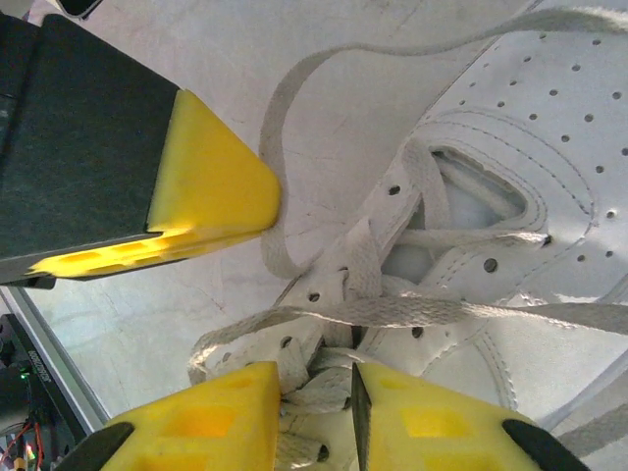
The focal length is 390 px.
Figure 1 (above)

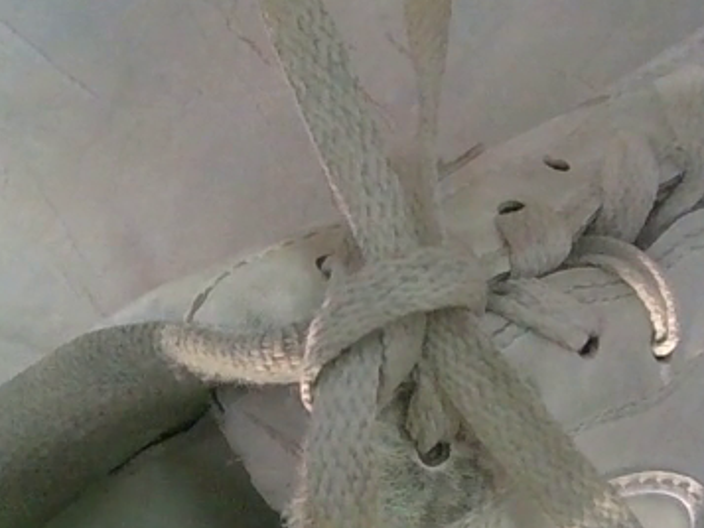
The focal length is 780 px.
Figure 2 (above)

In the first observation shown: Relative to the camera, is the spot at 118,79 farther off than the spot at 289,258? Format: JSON {"estimate": false}
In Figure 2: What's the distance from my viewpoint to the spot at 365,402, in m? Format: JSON {"estimate_m": 0.080}
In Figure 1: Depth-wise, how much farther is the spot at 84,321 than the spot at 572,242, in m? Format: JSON {"estimate_m": 0.250}
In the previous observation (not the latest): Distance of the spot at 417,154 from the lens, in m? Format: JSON {"estimate_m": 0.107}
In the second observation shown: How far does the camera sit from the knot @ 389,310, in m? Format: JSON {"estimate_m": 0.081}
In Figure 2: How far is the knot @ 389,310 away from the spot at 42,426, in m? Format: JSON {"estimate_m": 0.067}
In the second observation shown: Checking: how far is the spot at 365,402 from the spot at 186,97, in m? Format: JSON {"estimate_m": 0.187}
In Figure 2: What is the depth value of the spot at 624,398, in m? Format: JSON {"estimate_m": 0.104}
